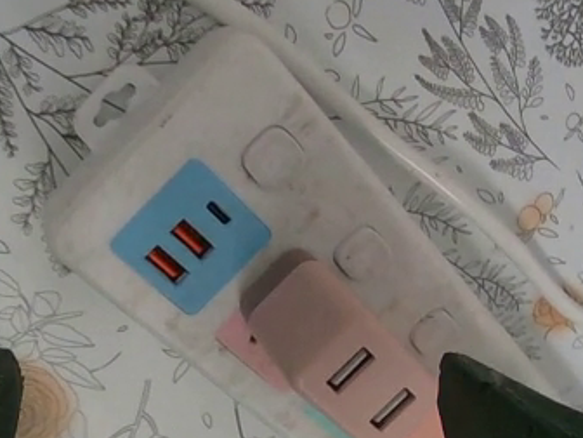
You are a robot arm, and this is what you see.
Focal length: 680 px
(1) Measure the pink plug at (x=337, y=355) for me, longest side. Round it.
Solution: About 0.05 m
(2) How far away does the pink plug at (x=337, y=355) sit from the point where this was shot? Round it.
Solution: About 0.16 m
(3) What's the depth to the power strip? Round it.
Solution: About 0.18 m
